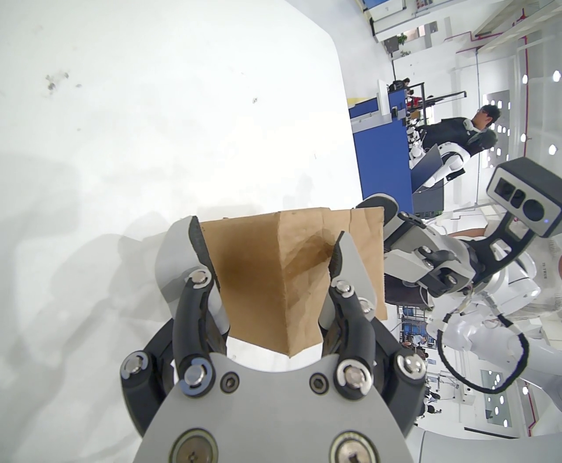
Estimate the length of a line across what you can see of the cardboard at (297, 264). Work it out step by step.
True size ~ 8.1 cm
Endpoints: (290, 210), (309, 347)
Apparent size = sqrt((309 - 290)**2 + (347 - 210)**2) = 138 px
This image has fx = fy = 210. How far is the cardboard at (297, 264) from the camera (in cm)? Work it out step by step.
Distance = focal length * true size / apparent size = 210 * 8.1 / 138 = 12.3 cm
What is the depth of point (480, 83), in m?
4.482
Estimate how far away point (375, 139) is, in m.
0.973
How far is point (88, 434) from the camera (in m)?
0.097
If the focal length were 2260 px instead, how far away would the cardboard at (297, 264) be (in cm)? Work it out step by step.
Distance = focal length * true size / apparent size = 2260 * 8.1 / 138 = 132.7 cm
